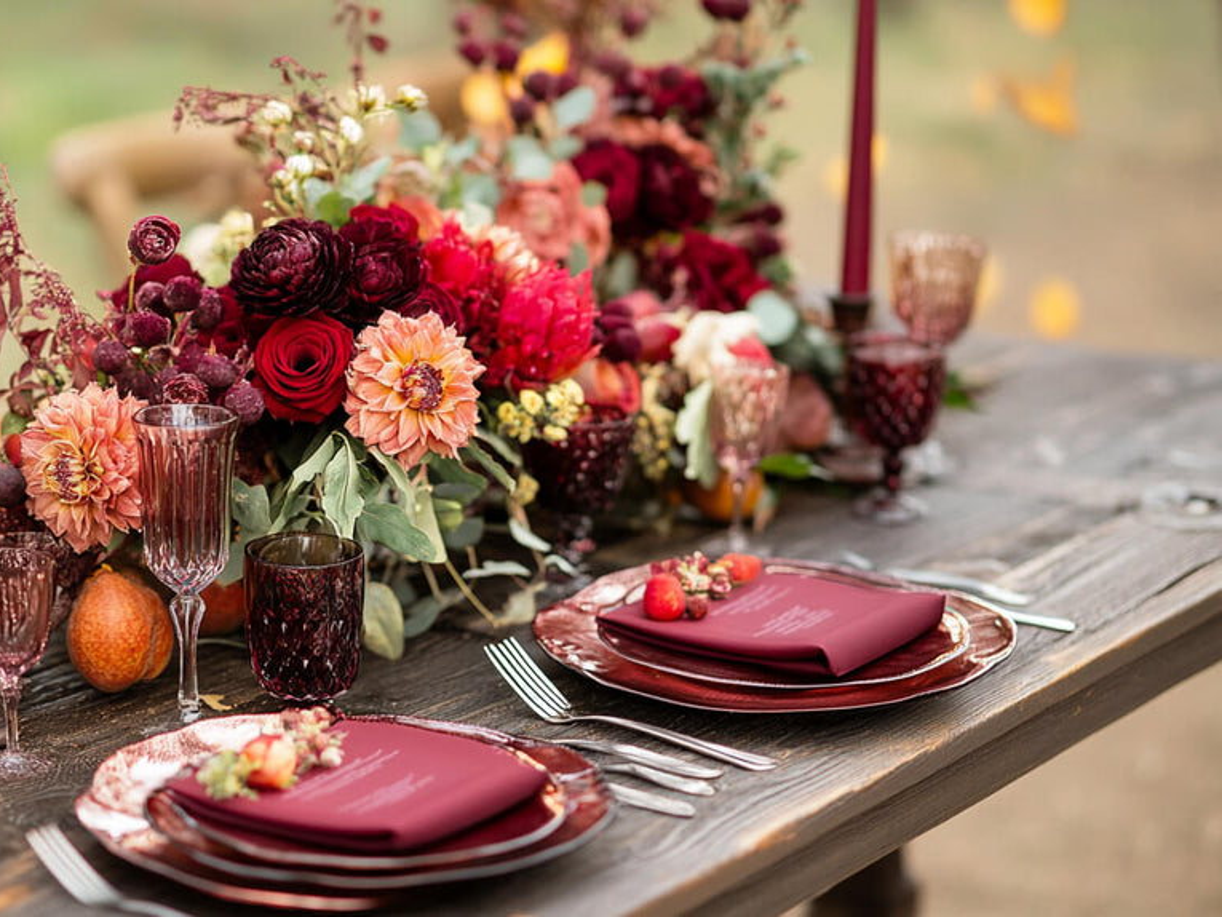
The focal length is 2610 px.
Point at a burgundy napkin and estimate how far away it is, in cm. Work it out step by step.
Position in the image: (380, 791)
Opposite edges: (184, 807), (543, 772)
Span in pixels = √((543 − 184)² + (807 − 772)²) = 361 px
Physical span ≈ 19.6 cm
Distance = focal length × physical span ÷ span in pixels = 2610 × 19.6 ÷ 361 = 141.7 cm
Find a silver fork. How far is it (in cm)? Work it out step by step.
Position in the image: (563, 713)
Opposite edges: (484, 654), (769, 769)
Span in pixels = √((769 − 484)² + (769 − 654)²) = 307 px
Physical span ≈ 19.7 cm
Distance = focal length × physical span ÷ span in pixels = 2610 × 19.7 ÷ 307 = 167.5 cm
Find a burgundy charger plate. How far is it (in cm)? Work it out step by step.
Position in the image: (317, 887)
Opposite edges: (80, 823), (606, 823)
Span in pixels = 606 − 80 = 526 px
Physical span ≈ 28.3 cm
Distance = focal length × physical span ÷ span in pixels = 2610 × 28.3 ÷ 526 = 140.4 cm
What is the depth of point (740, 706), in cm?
159.4
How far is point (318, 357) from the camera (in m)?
1.664
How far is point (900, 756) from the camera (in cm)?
156.9
